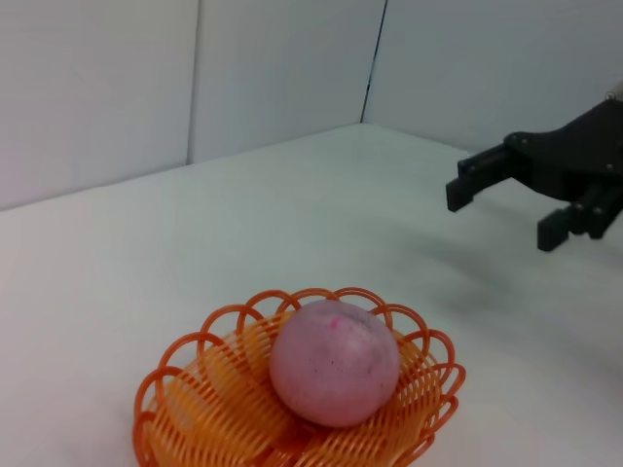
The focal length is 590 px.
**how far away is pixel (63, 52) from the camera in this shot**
About 44.1 cm from the camera.

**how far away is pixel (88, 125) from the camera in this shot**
About 48.3 cm from the camera.

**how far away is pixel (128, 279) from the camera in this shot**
About 39.3 cm from the camera.

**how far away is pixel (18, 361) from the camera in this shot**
About 30.6 cm from the camera.

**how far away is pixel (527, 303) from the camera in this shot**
About 44.1 cm from the camera.

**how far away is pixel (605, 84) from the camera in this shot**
About 72.1 cm from the camera.

